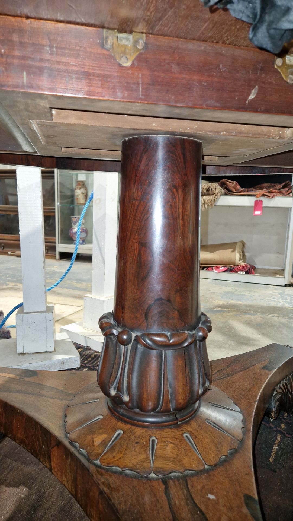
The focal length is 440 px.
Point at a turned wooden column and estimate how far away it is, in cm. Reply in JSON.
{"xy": [156, 285], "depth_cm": 72.7}
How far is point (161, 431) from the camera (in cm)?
74.6
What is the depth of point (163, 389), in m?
0.730
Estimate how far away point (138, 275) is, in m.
0.733
